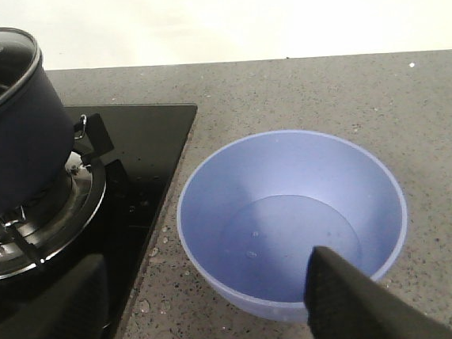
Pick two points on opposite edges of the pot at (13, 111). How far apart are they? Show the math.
Physical size ≈ 15.9 cm
Edge pixels: (13, 28), (13, 209)
Size in the image = 209 - 28 = 181 px
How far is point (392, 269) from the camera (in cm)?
29.0
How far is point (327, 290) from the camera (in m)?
0.10
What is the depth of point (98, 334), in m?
0.10
